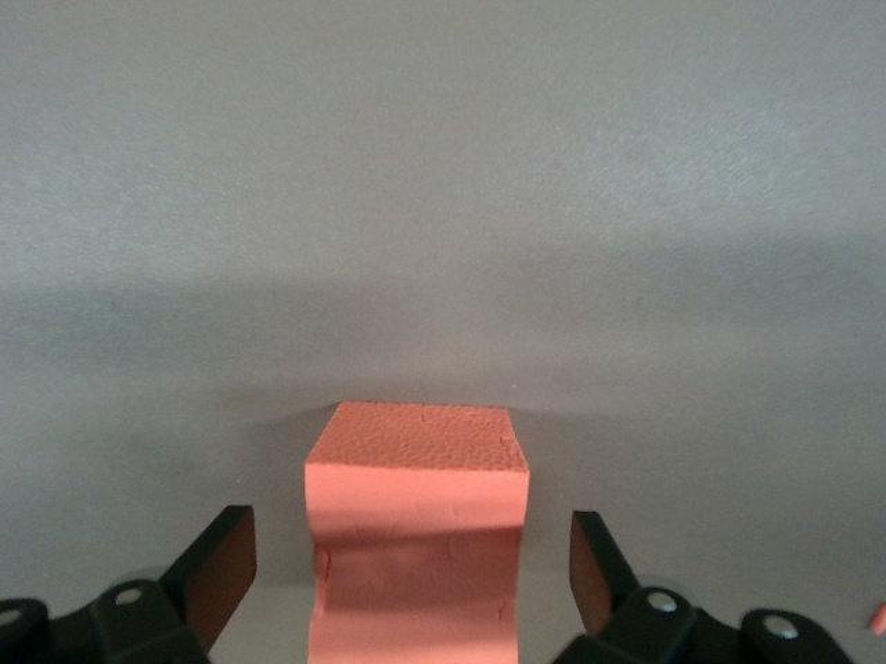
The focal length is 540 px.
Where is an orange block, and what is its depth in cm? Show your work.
Position in the image: (417, 490)
Opposite edges: (312, 533), (521, 533)
Size in pixels = 521 − 312 = 209 px
True size ≈ 5.4 cm
Distance = focal length × true size / size in pixels = 540 × 5.4 / 209 = 14.0 cm
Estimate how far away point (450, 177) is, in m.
0.180
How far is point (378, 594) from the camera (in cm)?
14.1
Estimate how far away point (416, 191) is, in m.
0.180
